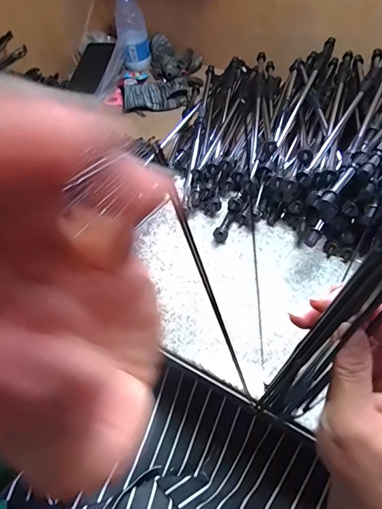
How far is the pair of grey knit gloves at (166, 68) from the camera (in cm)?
70.5
